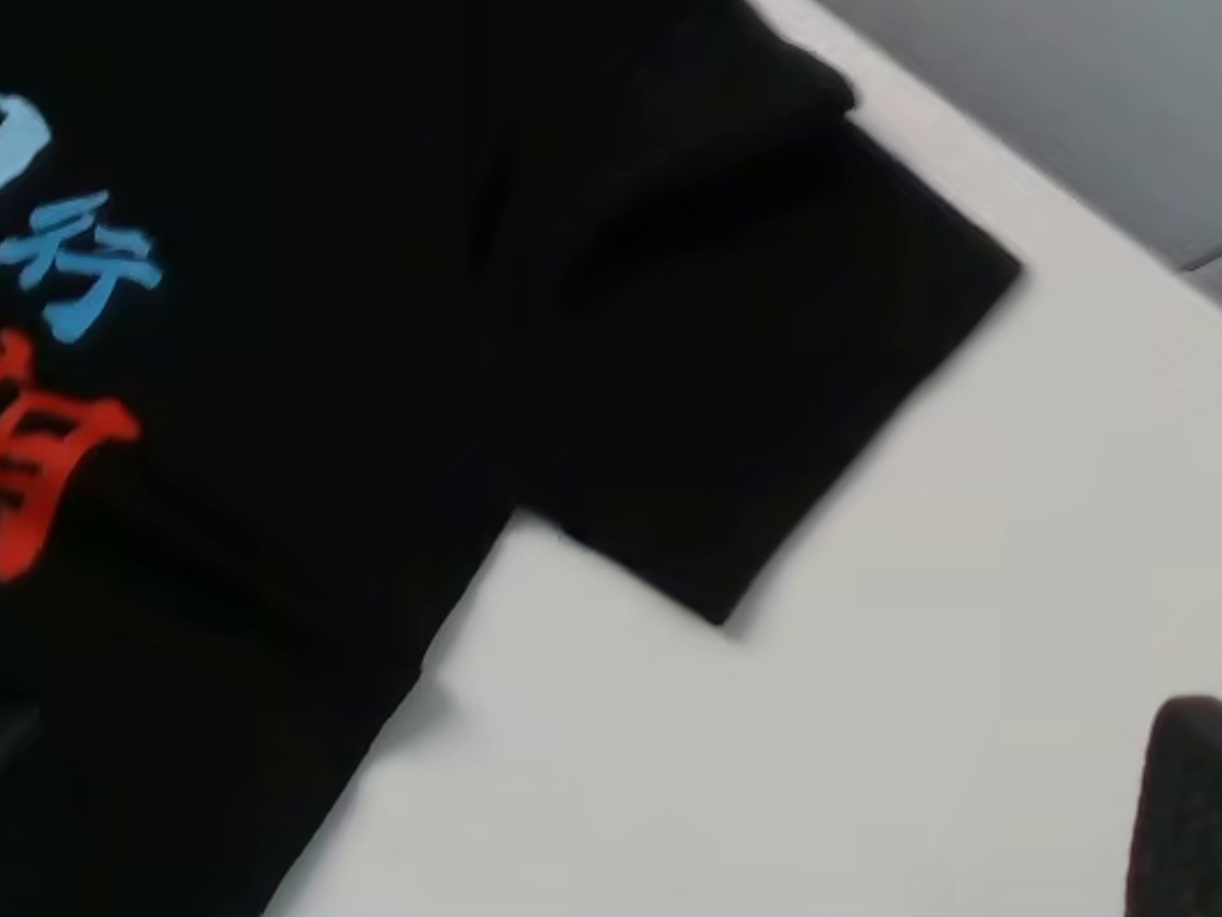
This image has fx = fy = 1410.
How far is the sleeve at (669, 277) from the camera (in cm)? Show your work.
Actual size: about 14.3 cm
Edge pixels: (549, 175), (864, 444)
Size in the image = sqrt((864 - 549)^2 + (444 - 175)^2) = 414 px
Depth = focal length * actual size / size in the image = 1410 * 14.3 / 414 = 48.7 cm
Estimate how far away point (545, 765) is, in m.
0.43
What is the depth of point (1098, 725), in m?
0.48
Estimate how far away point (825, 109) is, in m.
0.49
